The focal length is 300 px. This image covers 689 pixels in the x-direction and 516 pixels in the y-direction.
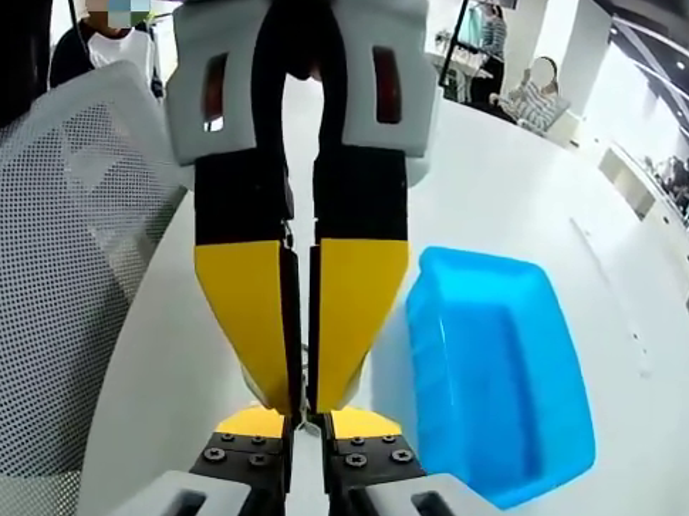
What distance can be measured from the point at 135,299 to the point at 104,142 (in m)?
0.148

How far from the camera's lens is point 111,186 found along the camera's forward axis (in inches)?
7.88

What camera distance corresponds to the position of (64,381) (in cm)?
12.9

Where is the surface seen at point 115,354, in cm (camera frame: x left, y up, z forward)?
(15.4, -6.6, 15.3)

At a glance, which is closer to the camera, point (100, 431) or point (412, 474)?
point (412, 474)

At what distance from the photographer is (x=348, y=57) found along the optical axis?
0.222ft

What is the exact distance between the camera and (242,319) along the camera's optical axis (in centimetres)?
6.5

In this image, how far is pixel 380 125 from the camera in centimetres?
6.9

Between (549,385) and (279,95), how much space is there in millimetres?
248

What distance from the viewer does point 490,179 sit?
41.8 cm

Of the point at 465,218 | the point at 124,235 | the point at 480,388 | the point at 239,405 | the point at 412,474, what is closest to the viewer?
the point at 412,474

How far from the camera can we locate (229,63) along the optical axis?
0.214 ft

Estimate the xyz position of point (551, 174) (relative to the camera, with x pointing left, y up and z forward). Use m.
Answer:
(-0.470, 0.189, 0.537)

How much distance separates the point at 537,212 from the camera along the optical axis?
39.1cm

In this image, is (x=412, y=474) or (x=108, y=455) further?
(x=108, y=455)

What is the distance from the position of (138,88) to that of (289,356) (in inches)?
11.99

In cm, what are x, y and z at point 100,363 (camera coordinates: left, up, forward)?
(19.0, -8.2, 16.7)

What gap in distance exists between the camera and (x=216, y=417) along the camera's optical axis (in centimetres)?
14.8

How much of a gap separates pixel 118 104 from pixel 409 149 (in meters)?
0.285

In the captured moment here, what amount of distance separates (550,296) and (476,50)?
1929 mm

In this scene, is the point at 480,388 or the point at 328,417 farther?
the point at 480,388

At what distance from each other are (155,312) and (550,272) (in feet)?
1.326

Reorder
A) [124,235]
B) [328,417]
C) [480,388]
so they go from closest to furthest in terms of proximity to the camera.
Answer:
[328,417]
[480,388]
[124,235]
